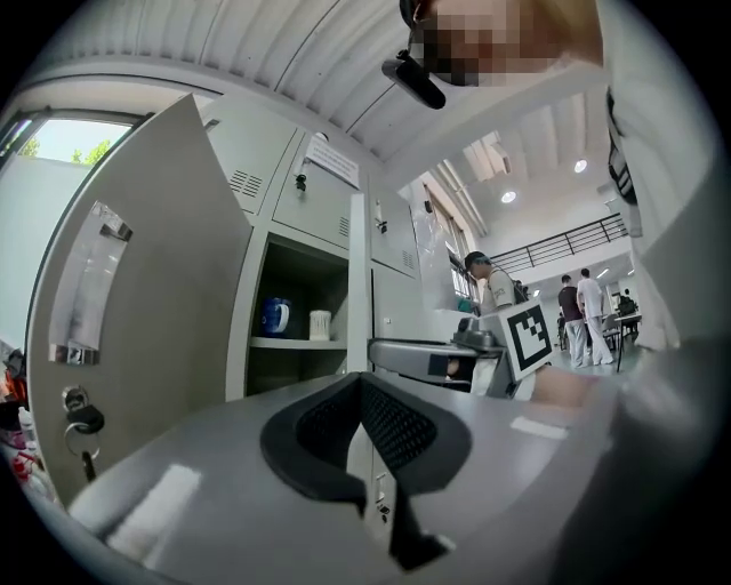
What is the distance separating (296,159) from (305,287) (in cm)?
41.9

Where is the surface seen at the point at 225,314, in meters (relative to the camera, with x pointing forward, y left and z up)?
(0.231, 0.221, -0.039)

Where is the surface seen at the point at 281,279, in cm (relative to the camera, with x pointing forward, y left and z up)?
(53.3, 27.0, 3.7)

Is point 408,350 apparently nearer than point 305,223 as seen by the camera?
Yes

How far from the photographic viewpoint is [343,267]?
476 millimetres

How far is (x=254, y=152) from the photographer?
0.32 m

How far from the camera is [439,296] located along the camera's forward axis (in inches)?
34.01

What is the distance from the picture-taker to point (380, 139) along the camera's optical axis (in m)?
1.40

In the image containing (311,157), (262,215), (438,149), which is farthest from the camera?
(438,149)

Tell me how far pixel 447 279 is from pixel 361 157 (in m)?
1.38

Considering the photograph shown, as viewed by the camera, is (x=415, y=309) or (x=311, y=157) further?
(x=415, y=309)

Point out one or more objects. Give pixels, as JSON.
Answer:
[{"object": "open door", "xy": [149, 287]}]

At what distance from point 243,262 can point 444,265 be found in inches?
41.77

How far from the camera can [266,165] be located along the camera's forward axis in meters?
0.34

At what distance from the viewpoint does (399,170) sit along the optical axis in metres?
1.53

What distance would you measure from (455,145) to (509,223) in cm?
508.9

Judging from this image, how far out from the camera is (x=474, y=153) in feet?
10.32

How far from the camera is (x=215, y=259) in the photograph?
0.647 ft
